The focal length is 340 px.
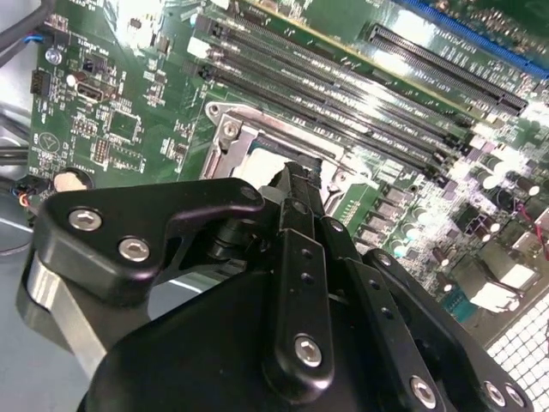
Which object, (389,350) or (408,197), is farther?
(408,197)

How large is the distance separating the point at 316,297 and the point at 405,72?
143 millimetres

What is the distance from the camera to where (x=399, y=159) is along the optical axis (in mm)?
194

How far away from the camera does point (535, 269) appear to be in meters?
0.20

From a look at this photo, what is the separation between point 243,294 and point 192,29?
0.479ft

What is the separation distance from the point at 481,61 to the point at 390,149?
61 mm

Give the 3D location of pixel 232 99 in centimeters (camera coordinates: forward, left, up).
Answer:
(18.5, 2.2, 5.7)

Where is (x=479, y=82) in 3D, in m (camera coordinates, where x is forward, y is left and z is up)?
(0.166, -0.102, 0.060)

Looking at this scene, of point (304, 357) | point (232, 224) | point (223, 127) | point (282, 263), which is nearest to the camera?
point (304, 357)

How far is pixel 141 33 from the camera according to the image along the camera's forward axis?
0.563 ft

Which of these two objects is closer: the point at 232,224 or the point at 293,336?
the point at 293,336

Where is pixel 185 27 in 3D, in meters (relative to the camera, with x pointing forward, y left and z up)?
(0.170, 0.044, 0.089)

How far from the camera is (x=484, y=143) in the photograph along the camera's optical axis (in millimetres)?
189

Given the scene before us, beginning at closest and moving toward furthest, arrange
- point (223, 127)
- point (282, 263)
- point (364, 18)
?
point (282, 263)
point (364, 18)
point (223, 127)

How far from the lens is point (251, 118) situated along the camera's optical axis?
0.615ft

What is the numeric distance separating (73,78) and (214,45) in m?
0.07

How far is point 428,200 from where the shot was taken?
0.21 metres

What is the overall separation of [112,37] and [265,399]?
18.5 centimetres

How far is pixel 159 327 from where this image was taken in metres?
0.06

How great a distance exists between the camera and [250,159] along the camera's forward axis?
0.19 metres

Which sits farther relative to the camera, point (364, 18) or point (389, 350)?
point (364, 18)

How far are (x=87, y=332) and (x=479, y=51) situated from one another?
0.20 meters

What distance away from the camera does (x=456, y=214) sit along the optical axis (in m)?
0.21
